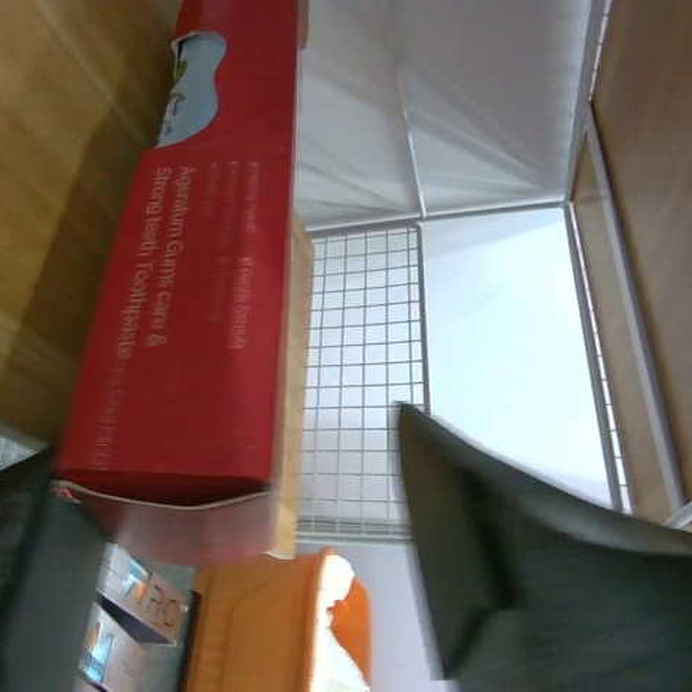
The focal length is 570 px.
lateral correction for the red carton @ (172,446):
left
